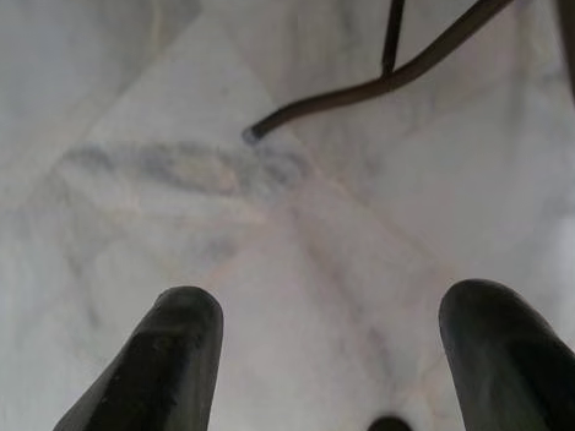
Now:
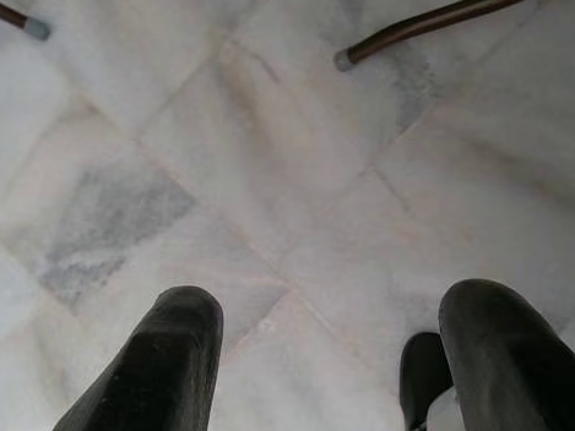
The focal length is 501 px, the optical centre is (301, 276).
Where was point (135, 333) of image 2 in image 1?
on the gripper
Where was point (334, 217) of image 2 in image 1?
hidden
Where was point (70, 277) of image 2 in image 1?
hidden
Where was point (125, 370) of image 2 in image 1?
on the gripper
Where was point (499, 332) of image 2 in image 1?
on the gripper
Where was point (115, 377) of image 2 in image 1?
on the gripper
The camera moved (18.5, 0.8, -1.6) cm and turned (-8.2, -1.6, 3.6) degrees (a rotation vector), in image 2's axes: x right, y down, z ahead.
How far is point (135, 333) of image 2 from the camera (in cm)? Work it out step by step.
In image 1: it moves with the camera, so can't triangulate
Depth by eye ≈ 8.0 cm
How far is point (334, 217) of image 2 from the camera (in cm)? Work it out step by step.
In image 1: hidden, so can't triangulate
Depth by eye ≈ 65.8 cm
